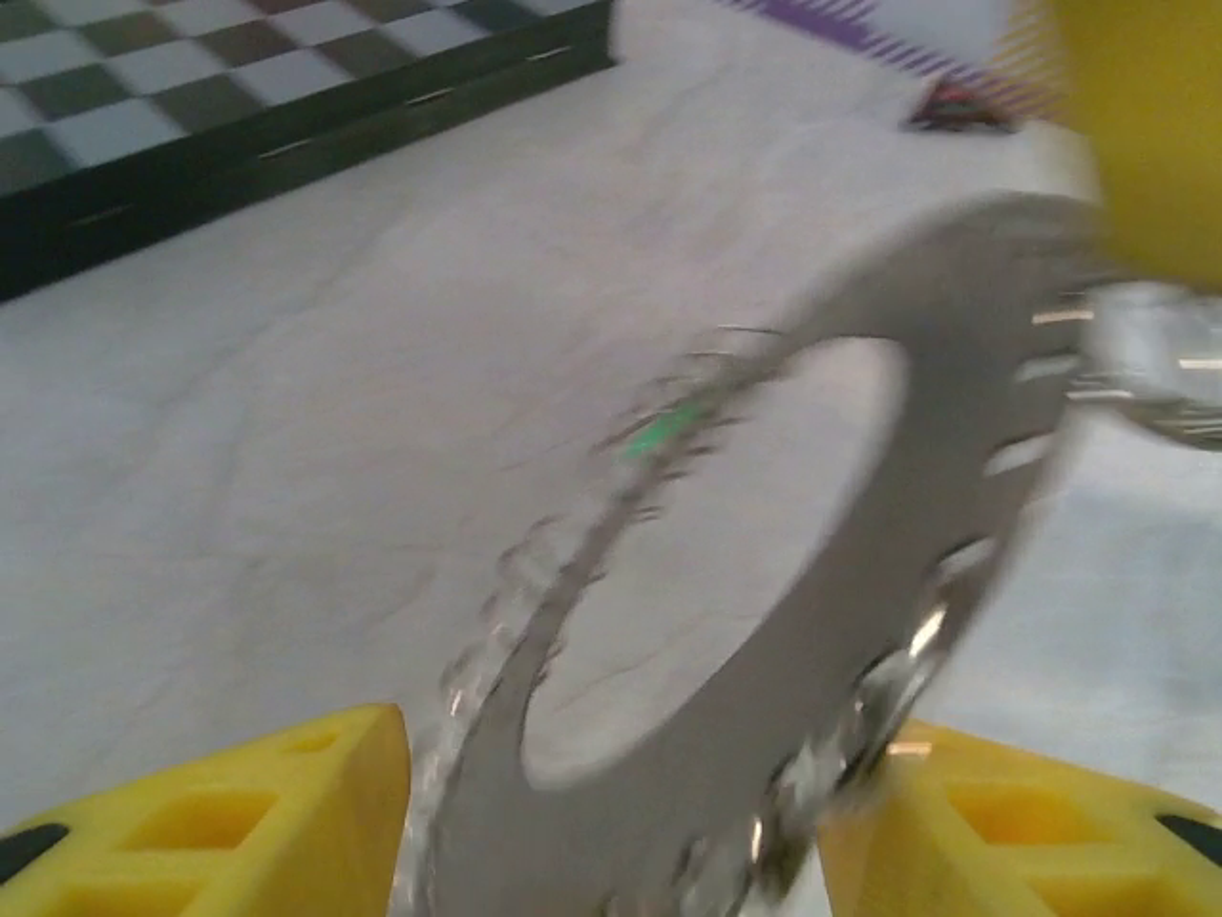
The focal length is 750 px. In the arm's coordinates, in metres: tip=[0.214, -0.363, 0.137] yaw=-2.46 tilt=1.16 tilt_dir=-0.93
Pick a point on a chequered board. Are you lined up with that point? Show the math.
Chequered board: at (107, 81)
Where the gripper would land if lowered vertically: below the image
Error right in the image ≈ -0.214 m
Error up in the image ≈ 0.310 m
Image right, in the arm's axes = (cos(yaw), sin(yaw)) = (cos(-2.46), sin(-2.46)) = (-0.777, -0.630)
Image up, in the arm's axes = (-sin(yaw), cos(yaw)) = (0.630, -0.777)
Move = error right × image right + error up × image up = -0.214 × (-0.777, -0.630) + 0.310 × (0.630, -0.777) = (0.362, -0.106) m
Goal = tip + move = (0.214, -0.363) + (0.362, -0.106) = (0.576, -0.469) m
Length of the move = √(0.362² + (-0.106)²) = 0.377 m
Lined up (within 0.02 m)? 0.377 ≥ 0.02, so no
